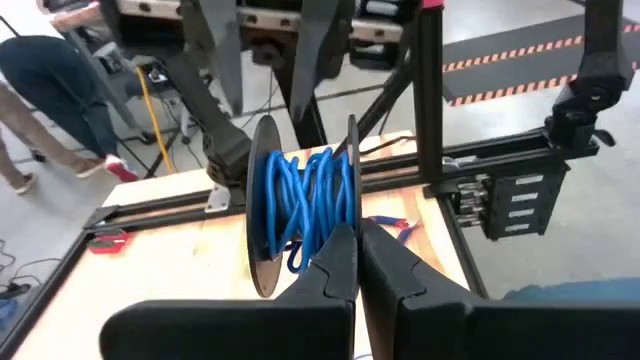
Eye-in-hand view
Looking through the camera, the surface at [537, 58] is about 90 inches away.
The spool at [305, 205] sits 5 inches from the camera.
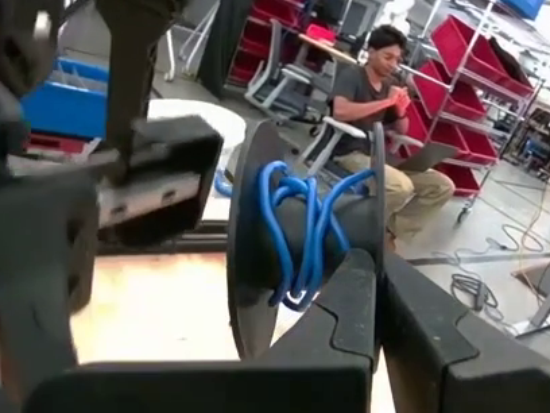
Looking through the camera, the surface at [254, 54] is about 182 inches away.
The dark round spool at [293, 240] sits 5 inches from the camera.
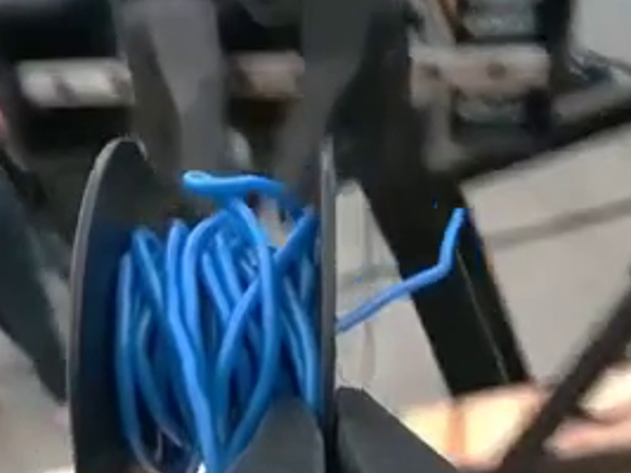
Looking through the camera, the surface at [627, 258] is about 87 inches away.
The surface at [320, 289] sits 5 inches from the camera.
